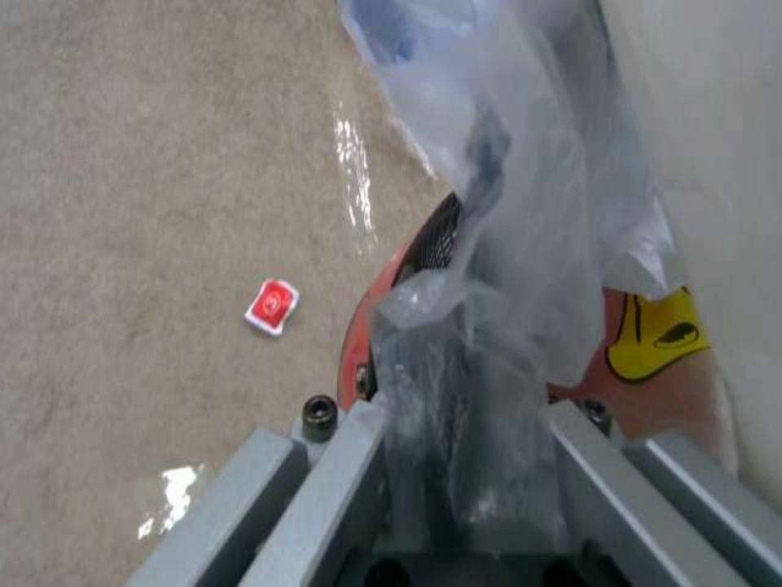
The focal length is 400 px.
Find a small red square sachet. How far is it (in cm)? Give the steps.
Position in the image: (275, 300)
Edge pixels: (257, 296), (289, 313)
Span in the image = √((289 − 257)² + (313 − 296)²) = 36 px
True span ≈ 4.1 cm
Distance = focal length × true span ÷ span in the image = 400 × 4.1 ÷ 36 = 45.6 cm
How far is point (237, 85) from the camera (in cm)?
56.9
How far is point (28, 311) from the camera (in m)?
0.416
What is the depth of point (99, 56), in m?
0.529
